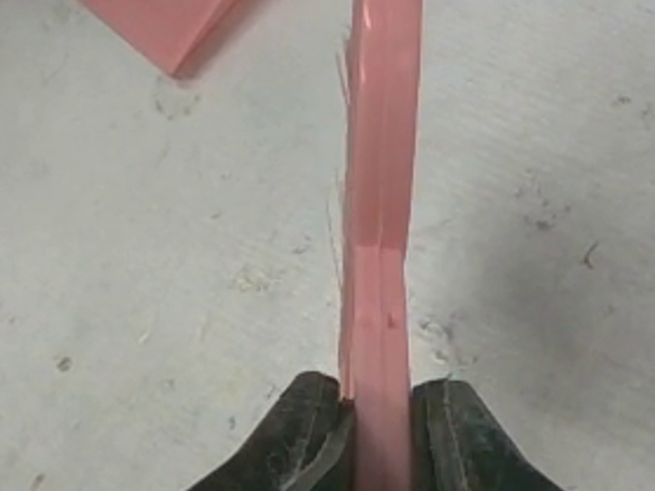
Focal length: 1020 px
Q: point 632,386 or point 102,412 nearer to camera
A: point 632,386
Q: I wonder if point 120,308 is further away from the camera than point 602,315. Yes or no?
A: yes
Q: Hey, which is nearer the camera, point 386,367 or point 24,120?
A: point 386,367
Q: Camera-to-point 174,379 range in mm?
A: 364
